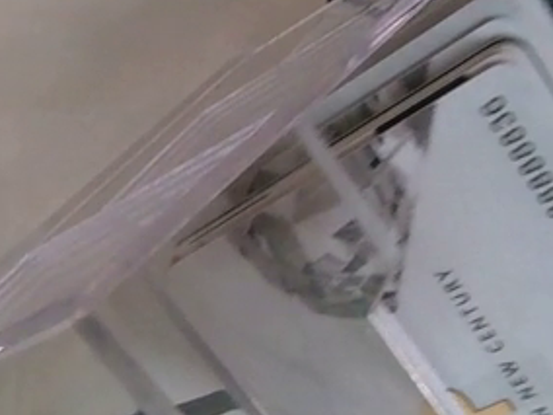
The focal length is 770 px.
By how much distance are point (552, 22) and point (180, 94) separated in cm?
6.8

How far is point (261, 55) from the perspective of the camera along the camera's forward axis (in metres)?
0.156

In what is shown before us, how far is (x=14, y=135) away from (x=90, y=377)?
4.1 centimetres

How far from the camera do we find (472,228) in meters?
0.104

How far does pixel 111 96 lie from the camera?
0.439 feet

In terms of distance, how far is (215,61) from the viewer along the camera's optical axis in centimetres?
15.0

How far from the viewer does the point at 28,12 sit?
12.7 cm

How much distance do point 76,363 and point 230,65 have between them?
66 mm

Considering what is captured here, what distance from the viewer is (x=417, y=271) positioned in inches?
4.21

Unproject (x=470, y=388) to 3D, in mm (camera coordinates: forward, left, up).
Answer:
(113, -27, -26)

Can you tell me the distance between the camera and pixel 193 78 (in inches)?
5.74

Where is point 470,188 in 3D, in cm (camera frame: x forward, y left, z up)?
(10.3, -2.5, 0.3)

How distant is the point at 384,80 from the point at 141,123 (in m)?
0.052

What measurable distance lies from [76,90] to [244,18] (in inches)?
1.67

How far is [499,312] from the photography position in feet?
0.351

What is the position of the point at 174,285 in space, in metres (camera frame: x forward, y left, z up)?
(0.123, 0.017, -0.012)

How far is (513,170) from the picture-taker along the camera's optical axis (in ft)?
0.334
